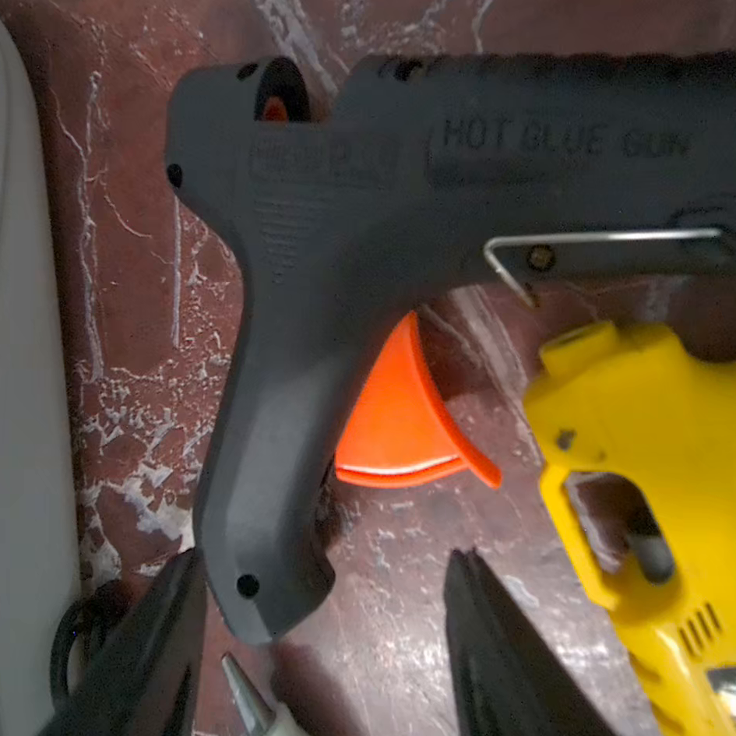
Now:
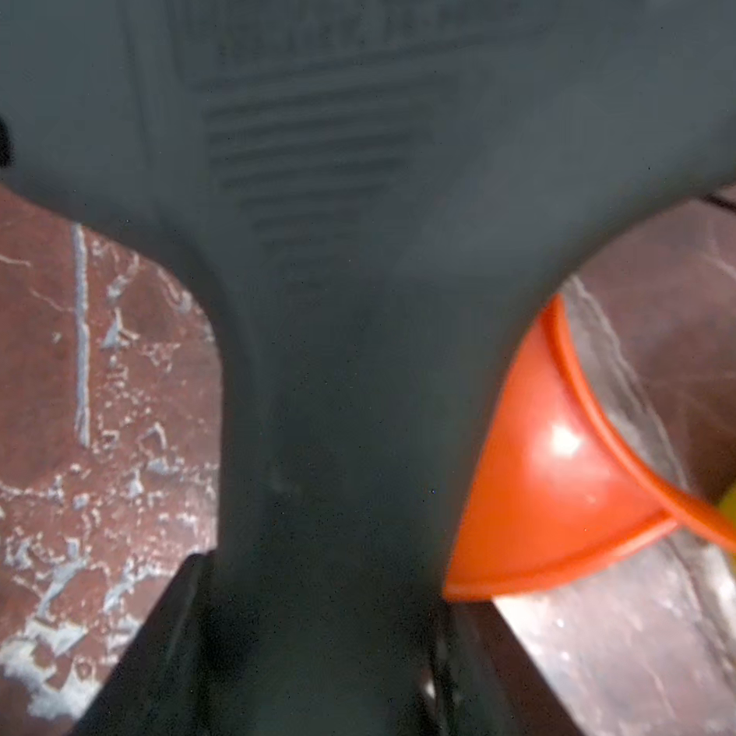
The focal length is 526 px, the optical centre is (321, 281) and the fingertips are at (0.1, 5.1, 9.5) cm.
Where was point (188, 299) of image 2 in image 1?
[233, 256]
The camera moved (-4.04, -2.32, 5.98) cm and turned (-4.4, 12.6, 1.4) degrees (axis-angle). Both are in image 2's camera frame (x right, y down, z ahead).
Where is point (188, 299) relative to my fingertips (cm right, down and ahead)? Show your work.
Same point in image 1: (233, 256)
Lens distortion: small
With the camera's turn undone = (233, 256) rotated by (4.4, -12.6, -1.4) degrees = (105, 216)
Shift in x = 105 - 188 = -83 px
Pixels from centre = 105 - 321 = -216 px
Depth = (focal length * move right - pixels from centre * move ahead) / shift = (526 * (-4.04) - (-216) * 5.98) / (-83) = (-2125.04 - (-1291.68)) / (-83) = -833.36 / (-83) = 10.0 cm
Right of the camera = (x - centre x) * depth / focal length = (188 - 321) * 10.0 / 526 = -2.5 cm
Down from the camera = (y - centre y) * depth / focal length = (299 - 281) * 10.0 / 526 = 0.3 cm
Offset = (right, down, depth) - fingertips = (-2.5, 0.3, 10.0) - (0.1, 5.1, 9.5) = (-2.6, -4.8, 0.5) cm
Between the fingers? no
